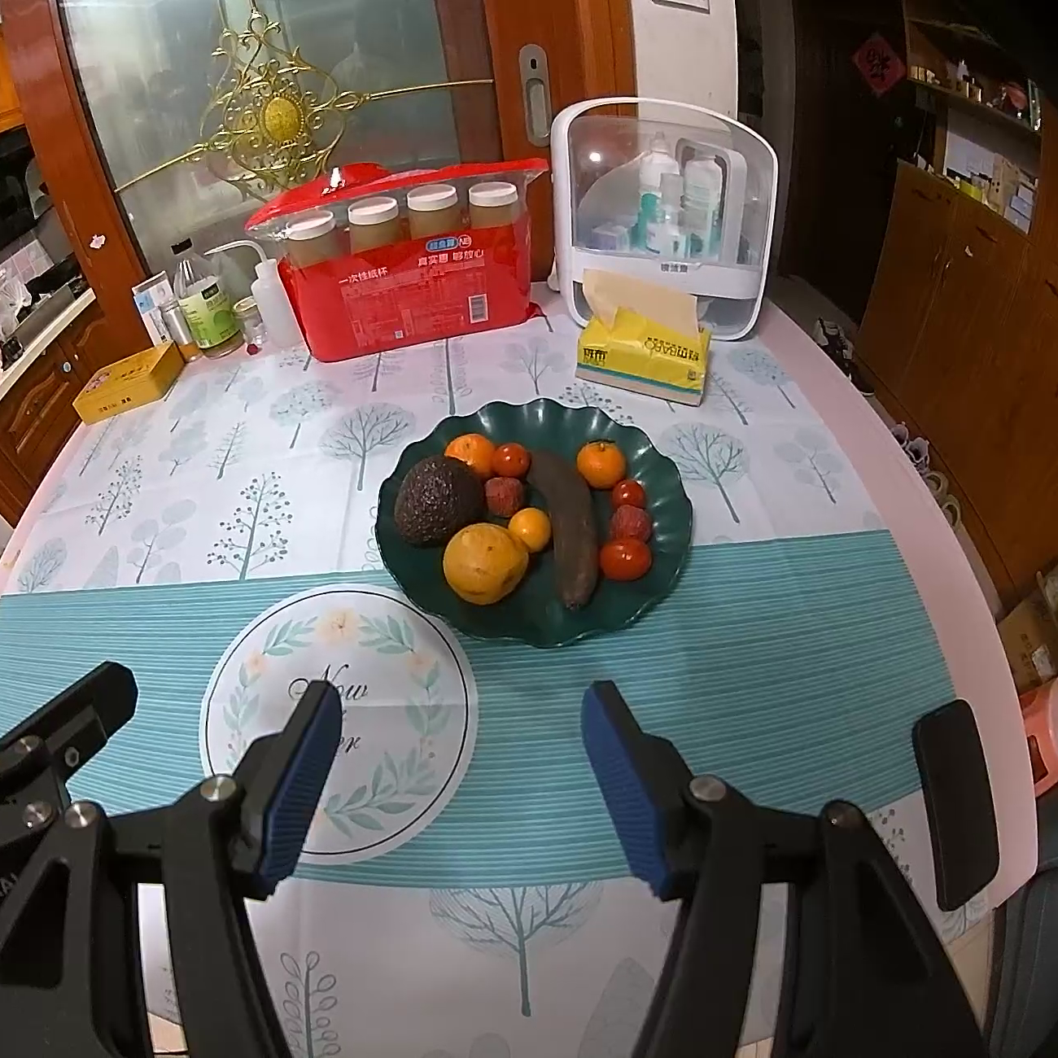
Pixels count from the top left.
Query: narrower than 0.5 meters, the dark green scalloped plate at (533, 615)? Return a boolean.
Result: true
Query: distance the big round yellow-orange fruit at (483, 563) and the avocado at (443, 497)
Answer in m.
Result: I'd say 0.062 meters.
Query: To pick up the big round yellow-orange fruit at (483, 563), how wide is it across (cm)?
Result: The big round yellow-orange fruit at (483, 563): about 5.1 centimeters.
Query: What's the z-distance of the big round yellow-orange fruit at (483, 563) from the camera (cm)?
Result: Roughly 31.1 centimeters from the viewpoint.
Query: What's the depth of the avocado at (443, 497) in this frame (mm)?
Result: Around 343 millimeters.
